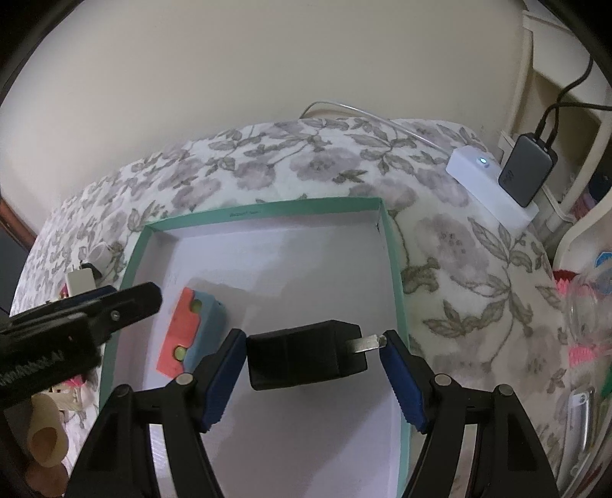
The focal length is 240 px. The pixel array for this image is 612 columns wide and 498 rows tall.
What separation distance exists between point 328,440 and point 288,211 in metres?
0.174

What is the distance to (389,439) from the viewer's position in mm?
117

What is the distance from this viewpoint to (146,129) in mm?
335

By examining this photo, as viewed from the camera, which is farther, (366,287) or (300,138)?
(300,138)

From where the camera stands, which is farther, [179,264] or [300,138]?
[300,138]

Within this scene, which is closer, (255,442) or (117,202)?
(255,442)

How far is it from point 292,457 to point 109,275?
286 millimetres

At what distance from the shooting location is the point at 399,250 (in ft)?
0.603

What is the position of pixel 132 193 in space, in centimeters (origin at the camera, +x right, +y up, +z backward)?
(-30.1, 12.9, -29.7)

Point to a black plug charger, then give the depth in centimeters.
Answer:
(301, 354), 9.2 centimeters

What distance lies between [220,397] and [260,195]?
20.5cm

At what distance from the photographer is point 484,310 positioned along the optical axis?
0.489 ft

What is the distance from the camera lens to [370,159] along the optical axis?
0.800 ft

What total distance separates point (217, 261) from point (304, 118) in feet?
0.978

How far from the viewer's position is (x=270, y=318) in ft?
0.548

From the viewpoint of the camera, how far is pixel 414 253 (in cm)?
18.1

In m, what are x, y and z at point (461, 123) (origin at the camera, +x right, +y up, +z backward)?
(0.271, 0.263, -0.297)

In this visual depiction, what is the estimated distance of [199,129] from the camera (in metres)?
0.353
